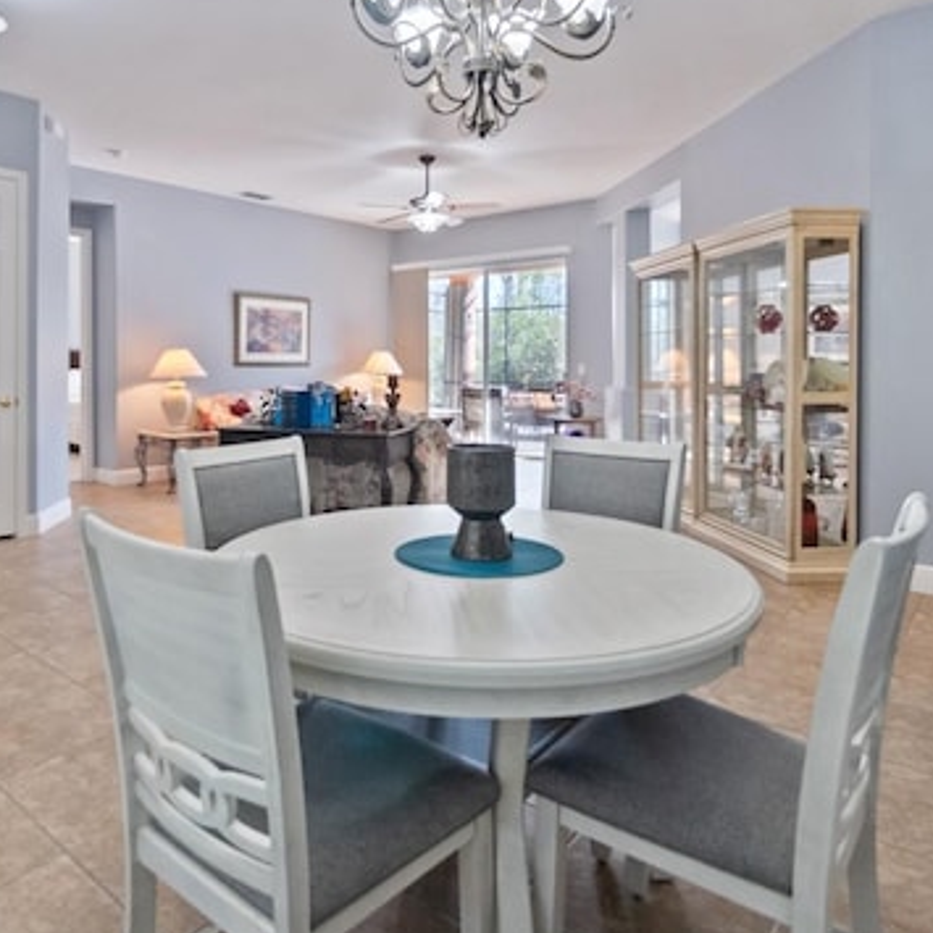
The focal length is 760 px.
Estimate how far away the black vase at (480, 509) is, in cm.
161.1
